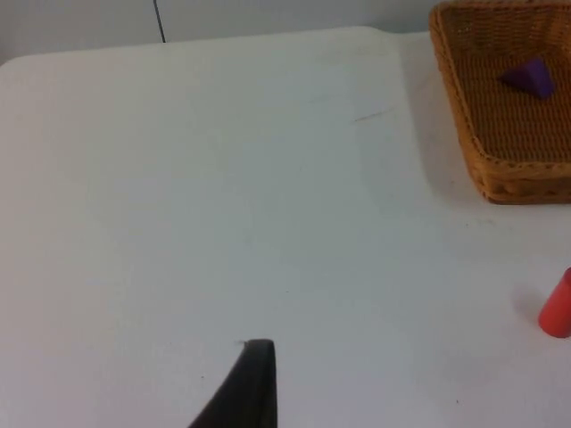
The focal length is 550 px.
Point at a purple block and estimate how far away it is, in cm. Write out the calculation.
Location: (530, 78)
Opposite edges: (520, 65), (533, 95)
Size in the image = √((533 - 520)² + (95 - 65)²) = 33 px
True size ≈ 3.7 cm
Depth = focal length · true size / size in the image = 550 · 3.7 / 33 = 61.7 cm
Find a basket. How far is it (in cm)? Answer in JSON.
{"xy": [514, 134], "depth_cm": 59.6}
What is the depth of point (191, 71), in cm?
70.0
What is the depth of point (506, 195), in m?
0.53
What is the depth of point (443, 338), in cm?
44.2
